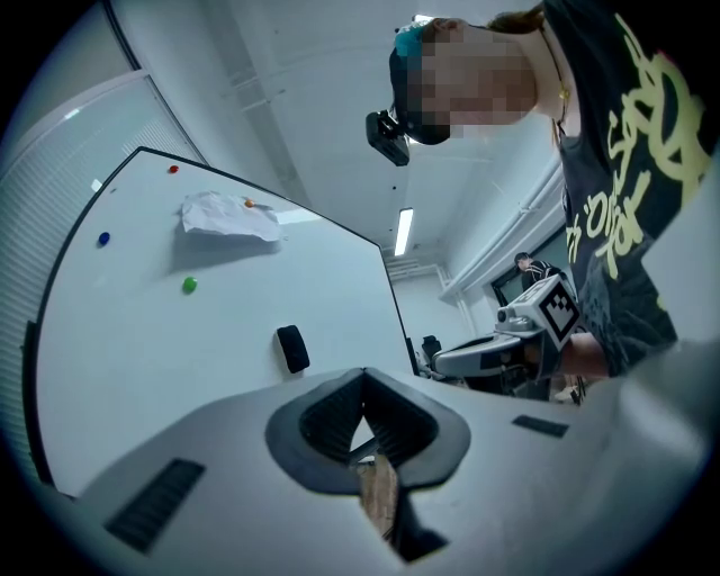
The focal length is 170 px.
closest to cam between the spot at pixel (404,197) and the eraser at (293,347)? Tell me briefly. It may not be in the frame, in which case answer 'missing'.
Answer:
Should be the eraser at (293,347).
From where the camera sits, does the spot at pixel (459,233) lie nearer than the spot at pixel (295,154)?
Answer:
No
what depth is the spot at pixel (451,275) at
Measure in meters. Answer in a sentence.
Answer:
It's about 3.79 metres away.
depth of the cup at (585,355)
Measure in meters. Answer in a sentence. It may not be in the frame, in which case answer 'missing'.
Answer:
missing
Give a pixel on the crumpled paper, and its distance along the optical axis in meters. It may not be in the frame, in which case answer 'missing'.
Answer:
(230,216), 0.40 metres
